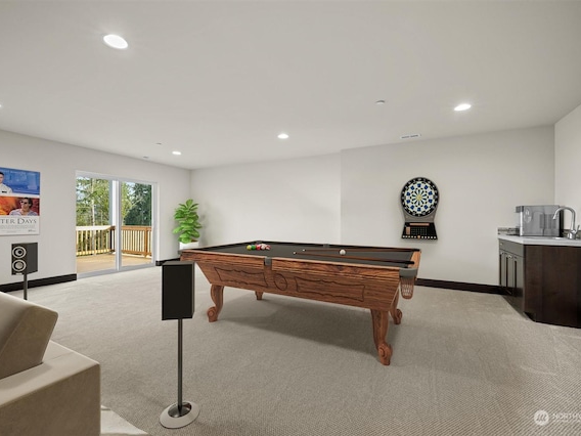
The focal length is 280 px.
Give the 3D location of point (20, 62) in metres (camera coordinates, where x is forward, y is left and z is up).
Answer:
(2.37, 2.36, 1.35)

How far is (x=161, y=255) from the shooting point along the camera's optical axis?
681cm

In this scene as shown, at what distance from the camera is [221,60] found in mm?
2407

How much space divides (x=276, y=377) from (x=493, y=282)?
158 inches

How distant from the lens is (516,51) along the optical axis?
2.31 m

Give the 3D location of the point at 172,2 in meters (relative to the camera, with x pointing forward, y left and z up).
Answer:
(1.75, 0.75, 1.37)

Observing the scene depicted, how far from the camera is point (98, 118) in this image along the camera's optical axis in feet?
12.1

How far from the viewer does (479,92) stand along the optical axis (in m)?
3.04

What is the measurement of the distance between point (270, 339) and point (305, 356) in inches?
17.9

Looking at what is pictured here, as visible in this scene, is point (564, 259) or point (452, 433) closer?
point (452, 433)

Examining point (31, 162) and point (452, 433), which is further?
point (31, 162)

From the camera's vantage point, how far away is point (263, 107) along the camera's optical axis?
11.3ft

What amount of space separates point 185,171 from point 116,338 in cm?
551

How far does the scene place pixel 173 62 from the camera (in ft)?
7.96

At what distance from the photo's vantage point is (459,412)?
1.71m

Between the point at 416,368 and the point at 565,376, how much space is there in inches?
41.2

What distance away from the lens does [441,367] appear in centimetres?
221

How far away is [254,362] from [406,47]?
279cm

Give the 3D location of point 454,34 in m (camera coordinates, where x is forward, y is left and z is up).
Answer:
(2.09, -1.20, 1.35)

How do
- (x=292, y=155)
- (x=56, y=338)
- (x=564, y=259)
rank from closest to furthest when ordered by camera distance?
1. (x=56, y=338)
2. (x=564, y=259)
3. (x=292, y=155)

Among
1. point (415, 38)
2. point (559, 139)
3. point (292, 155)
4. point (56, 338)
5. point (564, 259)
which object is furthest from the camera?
point (292, 155)

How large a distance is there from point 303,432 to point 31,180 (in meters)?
5.57

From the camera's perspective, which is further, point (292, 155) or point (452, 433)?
point (292, 155)
